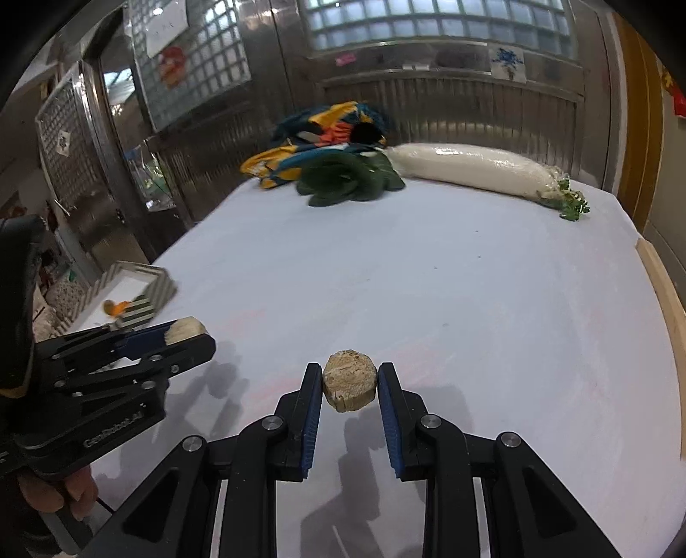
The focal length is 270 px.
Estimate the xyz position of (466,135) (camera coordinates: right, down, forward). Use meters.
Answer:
(0.277, -0.334, 0.497)

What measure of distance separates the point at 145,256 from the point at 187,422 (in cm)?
202.1

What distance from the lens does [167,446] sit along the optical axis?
0.138m

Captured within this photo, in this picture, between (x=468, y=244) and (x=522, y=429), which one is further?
(x=468, y=244)

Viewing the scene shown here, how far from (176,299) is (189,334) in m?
0.166

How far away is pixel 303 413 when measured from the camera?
82mm

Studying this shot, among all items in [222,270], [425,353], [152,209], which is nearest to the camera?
[425,353]

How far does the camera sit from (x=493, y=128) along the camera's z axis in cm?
45.3

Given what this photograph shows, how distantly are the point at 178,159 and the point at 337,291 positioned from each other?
110.1cm

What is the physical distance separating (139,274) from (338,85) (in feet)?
1.945

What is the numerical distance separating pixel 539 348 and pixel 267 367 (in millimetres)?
207

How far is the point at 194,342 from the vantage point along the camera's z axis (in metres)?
0.143

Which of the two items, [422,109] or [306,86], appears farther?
[306,86]

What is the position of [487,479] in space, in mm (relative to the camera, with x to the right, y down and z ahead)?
(45, 60, 55)

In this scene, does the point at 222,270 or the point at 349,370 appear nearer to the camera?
the point at 349,370

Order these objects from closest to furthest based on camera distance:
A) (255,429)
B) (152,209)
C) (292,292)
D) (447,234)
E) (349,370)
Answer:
(255,429) → (349,370) → (292,292) → (447,234) → (152,209)

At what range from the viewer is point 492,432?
0.118 metres

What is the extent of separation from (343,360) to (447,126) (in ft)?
1.965

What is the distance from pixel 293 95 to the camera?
579 millimetres

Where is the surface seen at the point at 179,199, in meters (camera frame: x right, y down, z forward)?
(-0.788, -0.406, 1.078)

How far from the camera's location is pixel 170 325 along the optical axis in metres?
0.160

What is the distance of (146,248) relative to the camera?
1.595 m

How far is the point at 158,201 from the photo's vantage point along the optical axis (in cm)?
157.1
